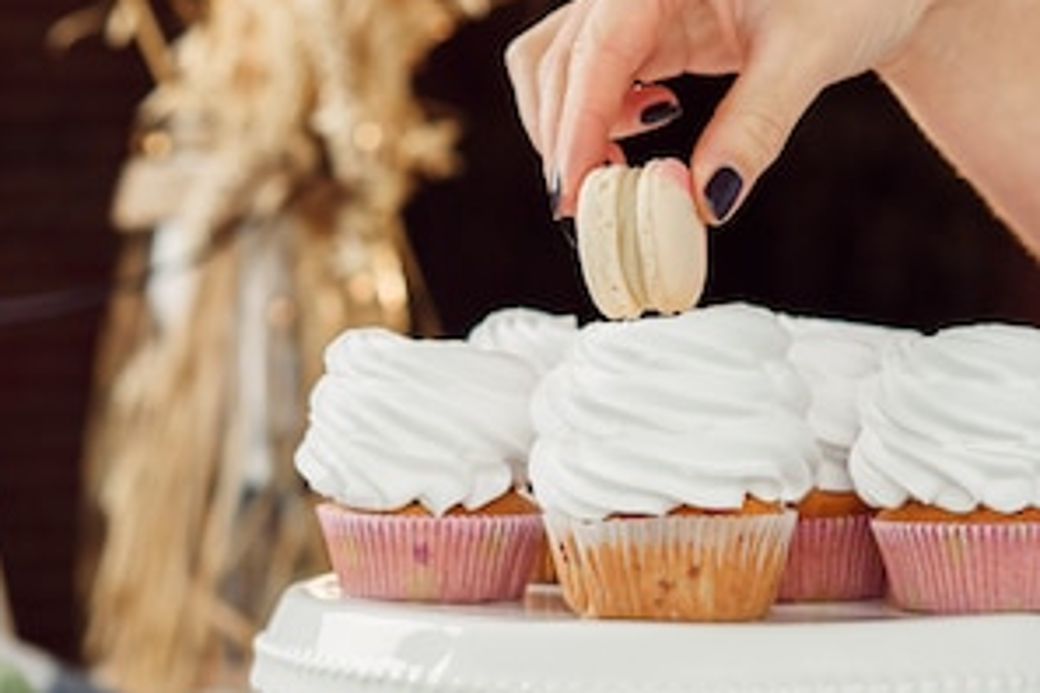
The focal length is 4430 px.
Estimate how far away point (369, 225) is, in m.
1.779
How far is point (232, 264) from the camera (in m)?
1.772
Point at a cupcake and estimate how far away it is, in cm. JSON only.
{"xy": [674, 463], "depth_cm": 118.0}
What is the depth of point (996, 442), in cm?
123.0
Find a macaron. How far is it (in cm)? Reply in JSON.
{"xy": [642, 239], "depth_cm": 123.6}
